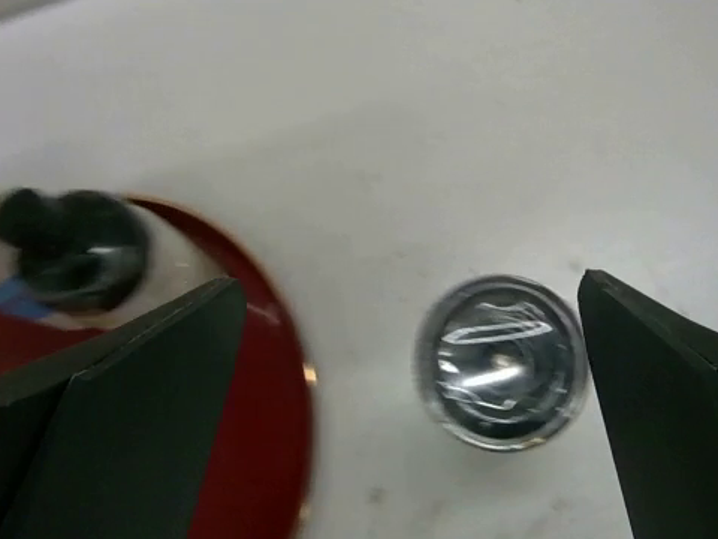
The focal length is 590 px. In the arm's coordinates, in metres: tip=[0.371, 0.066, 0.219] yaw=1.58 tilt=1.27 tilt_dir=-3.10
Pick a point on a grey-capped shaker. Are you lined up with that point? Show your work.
Grey-capped shaker: at (501, 361)
Spot straight below the gripper: (441, 342)
Gap right in the image ≈ 0.022 m
Gap up in the image ≈ -0.007 m
Image right, in the arm's axes = (cos(yaw), sin(yaw)) = (cos(1.58), sin(1.58)) = (-0.009, 1.000)
Image up, in the arm's axes = (-sin(yaw), cos(yaw)) = (-1.000, -0.009)
Move = gap right * image right + gap up * image up = 0.022 * (-0.009, 1.000) + (-0.007) * (-1.000, -0.009) = (0.007, 0.022) m
Target = tip + move = (0.371, 0.066) + (0.007, 0.022) = (0.378, 0.088) m
Distance to move = sqrt(0.007^2 + 0.022^2) = 0.023 m
Lined up (within 0.02 m)? 0.023 >= 0.02, so no
